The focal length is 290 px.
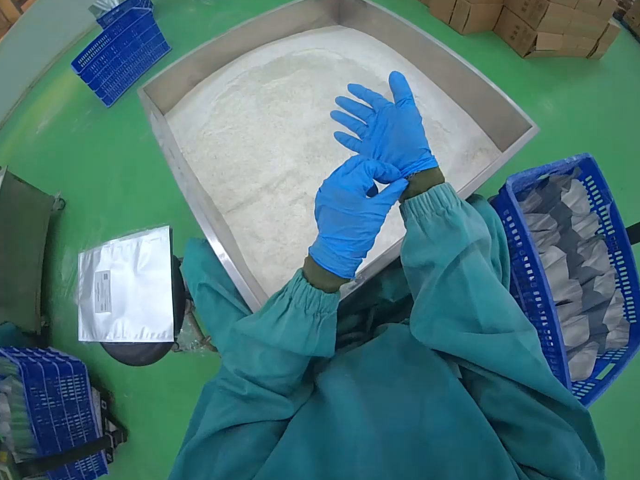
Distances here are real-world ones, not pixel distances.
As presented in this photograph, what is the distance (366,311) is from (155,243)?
0.460 m

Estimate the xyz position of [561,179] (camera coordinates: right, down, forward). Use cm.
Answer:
(67.9, -17.5, 57.8)

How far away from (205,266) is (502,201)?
0.634 metres

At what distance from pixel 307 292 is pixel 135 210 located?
6.311ft

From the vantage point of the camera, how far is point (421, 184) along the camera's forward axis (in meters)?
0.297

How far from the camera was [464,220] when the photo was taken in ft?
0.897

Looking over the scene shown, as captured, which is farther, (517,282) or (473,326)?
(517,282)

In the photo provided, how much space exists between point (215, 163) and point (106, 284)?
0.428m

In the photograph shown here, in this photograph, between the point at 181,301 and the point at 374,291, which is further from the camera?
the point at 181,301

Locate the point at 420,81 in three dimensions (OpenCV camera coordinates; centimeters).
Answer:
(28.7, -46.3, 69.8)

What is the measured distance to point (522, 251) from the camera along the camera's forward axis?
52.5cm

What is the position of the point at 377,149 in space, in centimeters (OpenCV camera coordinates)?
(7.0, -11.2, 33.5)

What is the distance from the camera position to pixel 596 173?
52.0 centimetres

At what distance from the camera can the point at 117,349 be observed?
1.702 ft

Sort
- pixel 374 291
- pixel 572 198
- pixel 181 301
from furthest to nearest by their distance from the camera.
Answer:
pixel 572 198, pixel 181 301, pixel 374 291

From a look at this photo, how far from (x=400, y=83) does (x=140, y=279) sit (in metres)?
0.610

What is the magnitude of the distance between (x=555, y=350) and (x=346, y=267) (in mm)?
545

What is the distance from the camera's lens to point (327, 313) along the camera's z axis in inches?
12.14

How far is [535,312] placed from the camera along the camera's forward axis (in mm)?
511

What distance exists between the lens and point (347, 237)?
28.4 centimetres

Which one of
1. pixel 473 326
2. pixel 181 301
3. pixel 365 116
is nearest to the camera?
pixel 473 326

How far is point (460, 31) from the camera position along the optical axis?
1.400 m
